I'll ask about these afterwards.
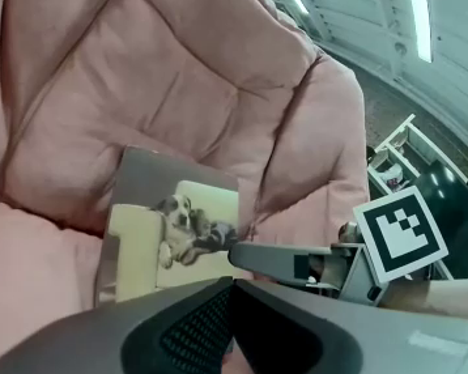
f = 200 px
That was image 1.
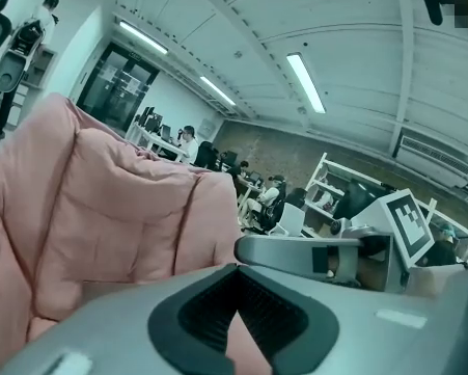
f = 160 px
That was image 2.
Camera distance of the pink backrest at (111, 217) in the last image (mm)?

~343 millimeters.

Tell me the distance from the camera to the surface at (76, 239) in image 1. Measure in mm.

~180 millimeters.

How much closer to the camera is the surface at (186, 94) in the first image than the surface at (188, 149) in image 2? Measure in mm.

2397 millimeters.

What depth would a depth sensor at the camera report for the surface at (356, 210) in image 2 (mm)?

~2046 millimeters.

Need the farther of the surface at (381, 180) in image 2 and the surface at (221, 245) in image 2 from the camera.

The surface at (381, 180) in image 2.

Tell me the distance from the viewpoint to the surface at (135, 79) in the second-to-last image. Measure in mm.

~209 millimeters.

